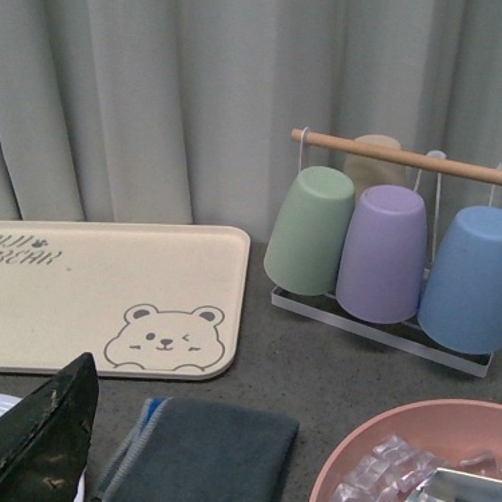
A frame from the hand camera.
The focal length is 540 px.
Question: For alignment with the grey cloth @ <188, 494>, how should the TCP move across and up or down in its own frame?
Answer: left by 6.0 cm, down by 26.3 cm

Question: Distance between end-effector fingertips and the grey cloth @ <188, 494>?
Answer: 31.2 cm

